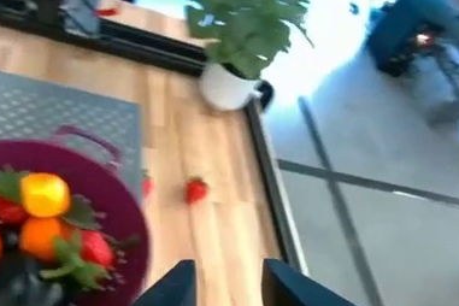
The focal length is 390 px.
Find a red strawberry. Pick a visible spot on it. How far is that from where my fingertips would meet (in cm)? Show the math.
Where the fingertips would meet: pixel (238, 279), depth ≈ 10.9 cm
Red strawberry: pixel (96, 253), depth ≈ 23.9 cm
Forward = object depth - fingertip depth = 23.9 - 10.9 = 13.0 cm
Right of the fingertips ≈ -7.4 cm
Down from the fingertips ≈ 0.6 cm
Distance = √(forward² + right² + down²) = √(13.0² + (-7.4)² + 0.6²) = 15.0 cm
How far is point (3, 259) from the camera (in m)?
0.228
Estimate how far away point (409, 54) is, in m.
3.333
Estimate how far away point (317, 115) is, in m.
2.643
